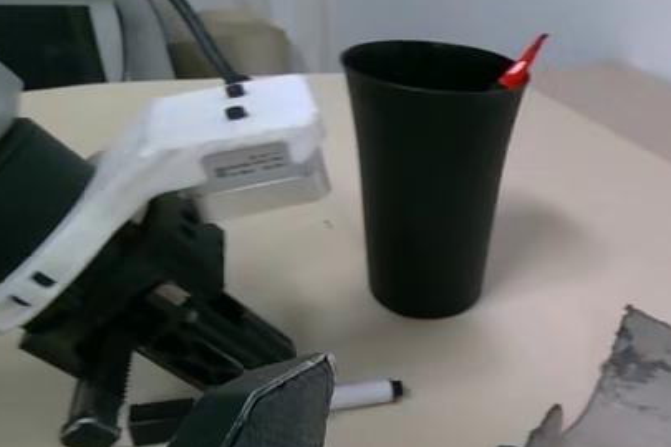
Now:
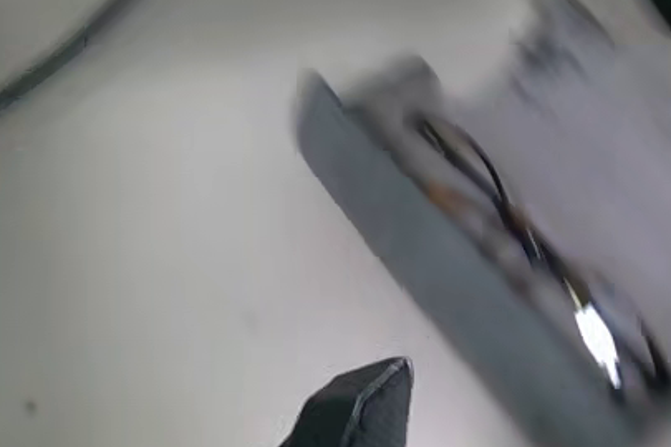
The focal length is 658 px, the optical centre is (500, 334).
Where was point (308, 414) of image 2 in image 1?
on the gripper
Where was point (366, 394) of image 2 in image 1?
on the gripper
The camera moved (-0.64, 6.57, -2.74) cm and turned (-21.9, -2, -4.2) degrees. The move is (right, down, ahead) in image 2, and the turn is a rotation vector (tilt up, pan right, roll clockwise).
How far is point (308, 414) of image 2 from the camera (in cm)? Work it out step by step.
Match in image 1: it moves with the camera, so can't triangulate
Estimated depth ~ 7.5 cm
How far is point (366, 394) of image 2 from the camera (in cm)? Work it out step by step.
Match in image 1: it moves with the camera, so can't triangulate
Estimated depth ~ 8.0 cm
